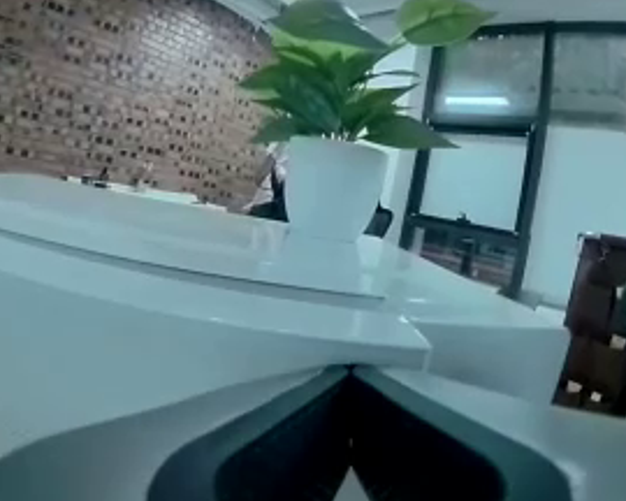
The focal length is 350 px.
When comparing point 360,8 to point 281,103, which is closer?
point 281,103

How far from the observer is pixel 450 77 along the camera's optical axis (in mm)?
2504

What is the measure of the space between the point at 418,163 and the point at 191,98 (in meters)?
1.930

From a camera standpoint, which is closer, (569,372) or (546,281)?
(569,372)

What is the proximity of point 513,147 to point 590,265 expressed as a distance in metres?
1.552

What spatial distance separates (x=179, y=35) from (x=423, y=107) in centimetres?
204.9

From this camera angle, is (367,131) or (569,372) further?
(569,372)

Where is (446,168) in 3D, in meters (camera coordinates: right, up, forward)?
(1.059, 0.647, 2.598)

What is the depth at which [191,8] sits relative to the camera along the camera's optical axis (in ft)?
7.742

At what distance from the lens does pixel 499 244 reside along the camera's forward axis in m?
2.300

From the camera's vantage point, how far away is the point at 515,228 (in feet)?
7.308

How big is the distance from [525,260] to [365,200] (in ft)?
7.957

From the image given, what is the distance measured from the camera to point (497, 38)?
2208 mm

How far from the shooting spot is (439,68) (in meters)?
2.550

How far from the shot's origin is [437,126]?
8.551 ft

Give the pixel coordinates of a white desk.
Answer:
(63, 307)

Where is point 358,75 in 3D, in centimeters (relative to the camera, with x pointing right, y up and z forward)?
(3.8, 15.5, 28.3)

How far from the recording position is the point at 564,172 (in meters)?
2.025
